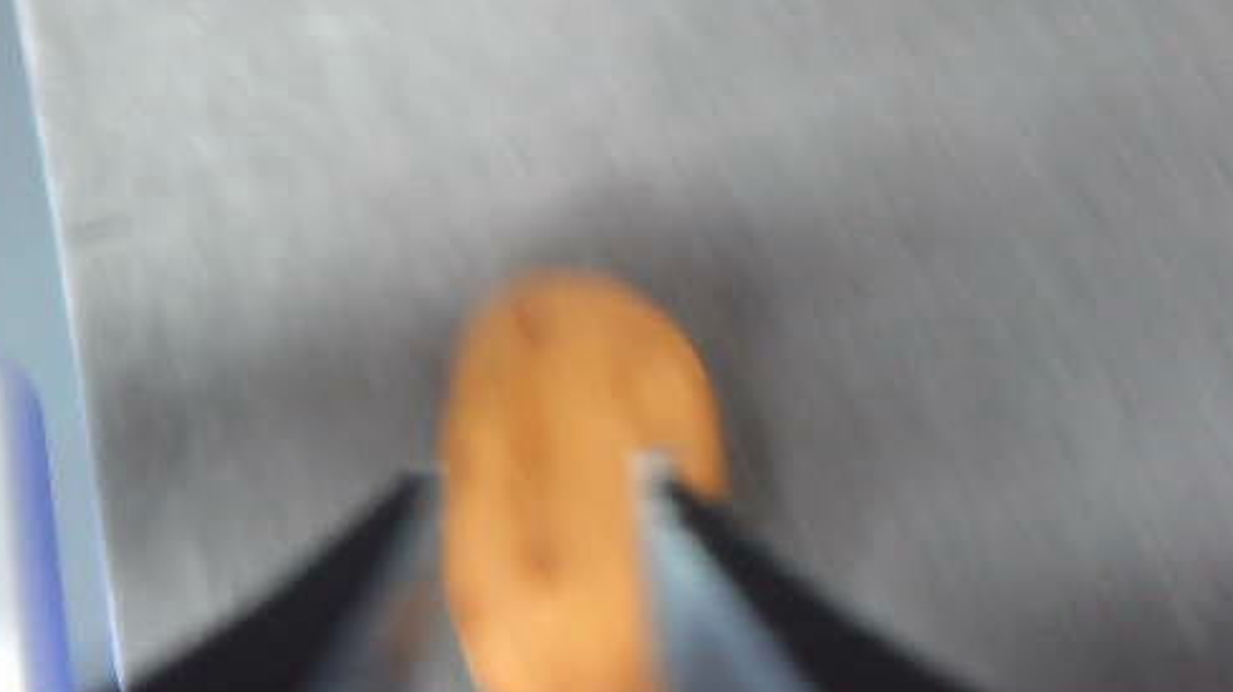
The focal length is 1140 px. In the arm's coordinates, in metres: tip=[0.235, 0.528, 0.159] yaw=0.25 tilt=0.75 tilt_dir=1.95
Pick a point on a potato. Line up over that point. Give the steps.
Potato: pixel (572, 496)
Spot straight below the gripper: (601, 582)
Error right in the picture ≈ -0.005 m
Error up in the picture ≈ 0.016 m
Picture right, in the arm's axes = (cos(yaw), sin(yaw)) = (cos(0.25), sin(0.25)) = (0.969, 0.247)
Picture up, in the arm's axes = (-sin(yaw), cos(yaw)) = (-0.247, 0.969)
Move = error right × picture right + error up × picture up = -0.005 × (0.969, 0.247) + 0.016 × (-0.247, 0.969) = (-0.009, 0.014) m
New position = tip + move = (0.235, 0.528) + (-0.009, 0.014) = (0.226, 0.542) m
Length of the move = √((-0.009)² + 0.014²) = 0.017 m
Lined up before the move (within 0.02 m)? 0.017 < 0.02, so yes
